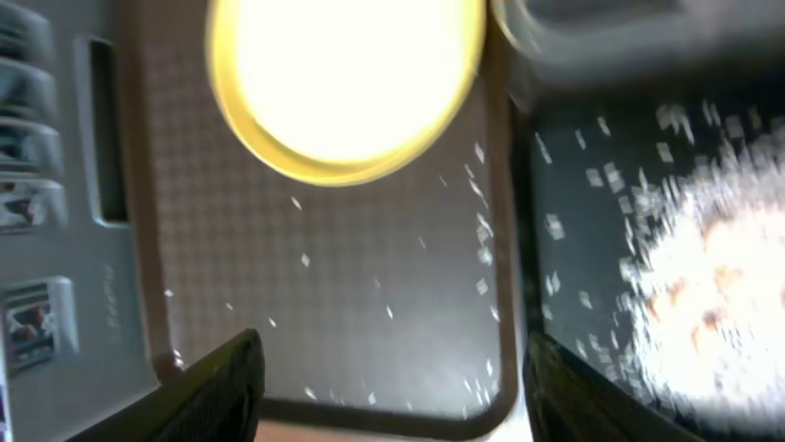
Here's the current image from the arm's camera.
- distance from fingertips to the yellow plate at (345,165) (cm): 18.6
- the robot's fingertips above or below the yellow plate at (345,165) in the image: below
